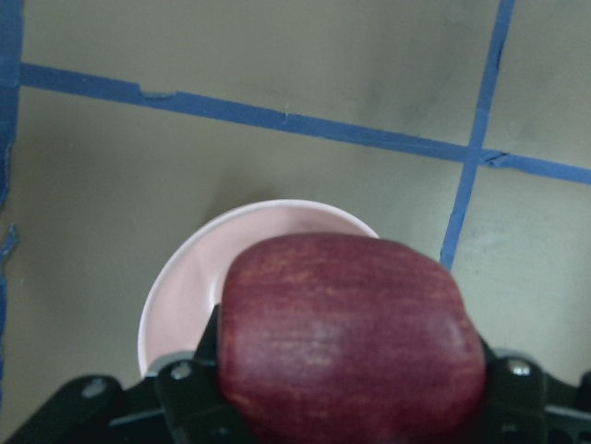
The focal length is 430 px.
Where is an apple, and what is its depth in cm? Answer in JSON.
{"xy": [349, 344], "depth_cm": 10.7}
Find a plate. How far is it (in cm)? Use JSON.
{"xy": [186, 291], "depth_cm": 21.1}
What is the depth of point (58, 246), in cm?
20.8
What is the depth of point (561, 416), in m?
0.09
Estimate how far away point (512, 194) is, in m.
0.27
